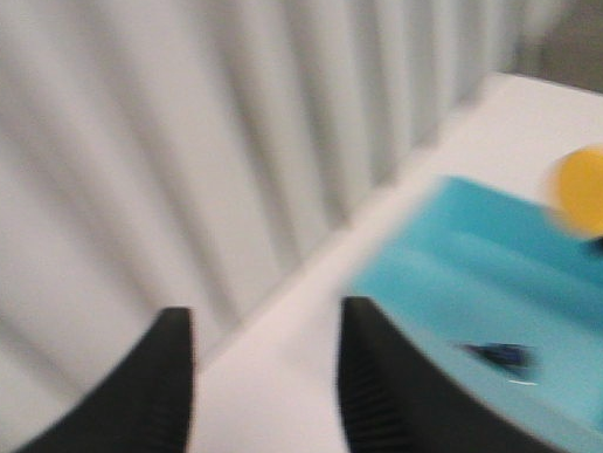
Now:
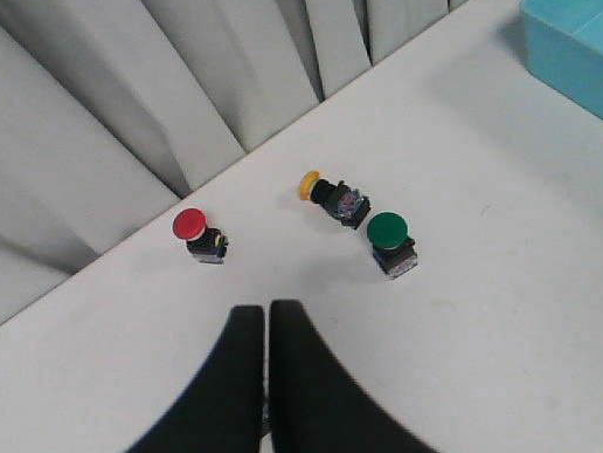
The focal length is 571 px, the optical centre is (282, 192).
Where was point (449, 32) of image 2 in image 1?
[296, 298]
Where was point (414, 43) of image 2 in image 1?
[266, 310]
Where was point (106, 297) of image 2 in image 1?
out of view
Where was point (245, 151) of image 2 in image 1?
hidden
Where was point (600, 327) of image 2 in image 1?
out of view
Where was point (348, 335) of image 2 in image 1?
out of view
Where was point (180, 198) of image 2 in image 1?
out of view
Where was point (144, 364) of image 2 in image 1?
out of view
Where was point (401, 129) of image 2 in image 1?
[263, 404]
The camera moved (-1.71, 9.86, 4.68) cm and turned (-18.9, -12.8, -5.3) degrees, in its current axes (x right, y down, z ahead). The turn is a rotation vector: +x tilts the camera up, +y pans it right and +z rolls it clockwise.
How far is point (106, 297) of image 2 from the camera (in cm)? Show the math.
Same point in image 1: out of view, so can't triangulate
Depth ≈ 71.0 cm
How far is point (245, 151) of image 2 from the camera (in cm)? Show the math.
Same point in image 1: hidden, so can't triangulate
Depth ≈ 76.4 cm
